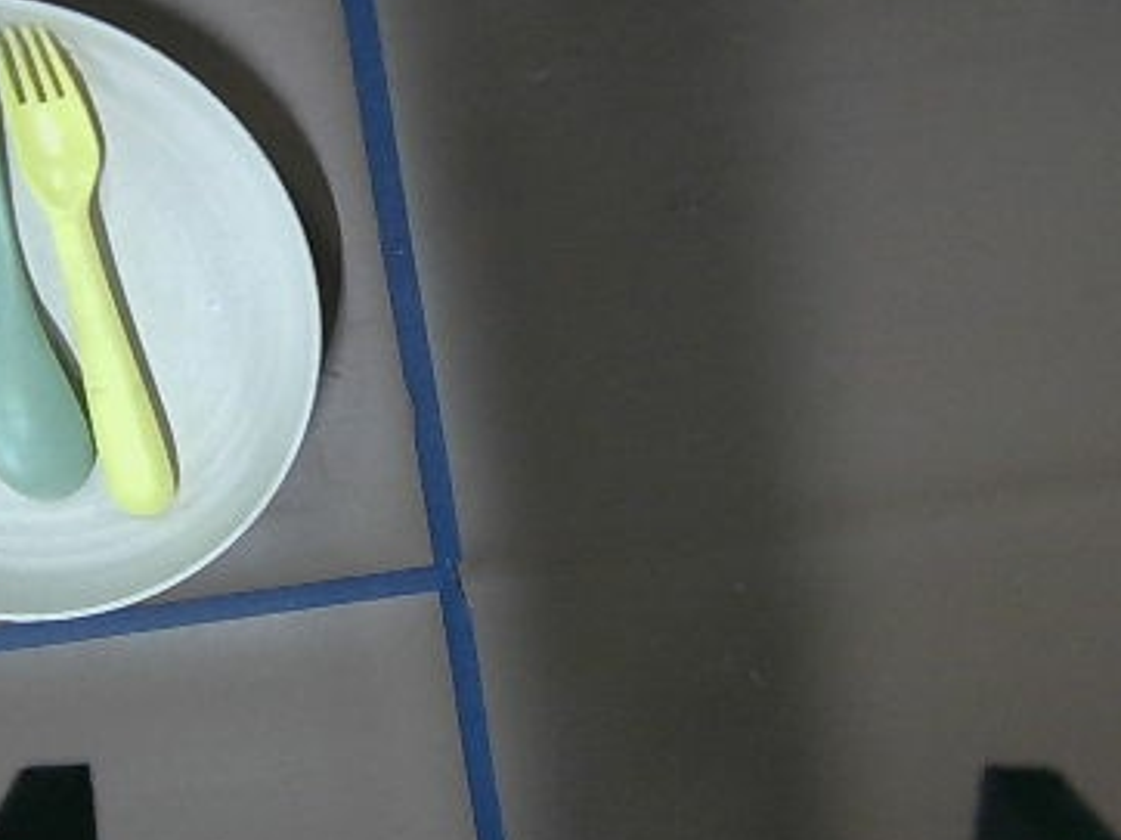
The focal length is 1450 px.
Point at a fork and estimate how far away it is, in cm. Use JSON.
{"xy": [44, 100], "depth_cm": 43.5}
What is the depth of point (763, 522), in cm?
49.0
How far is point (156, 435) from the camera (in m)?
0.469
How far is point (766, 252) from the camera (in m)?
0.458
